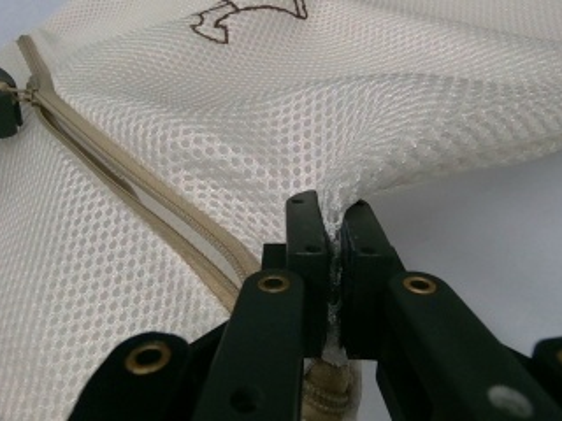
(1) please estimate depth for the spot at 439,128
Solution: ~0.100 m.
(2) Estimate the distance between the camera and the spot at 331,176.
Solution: ~0.112 m.
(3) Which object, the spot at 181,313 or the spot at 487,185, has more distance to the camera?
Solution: The spot at 487,185.
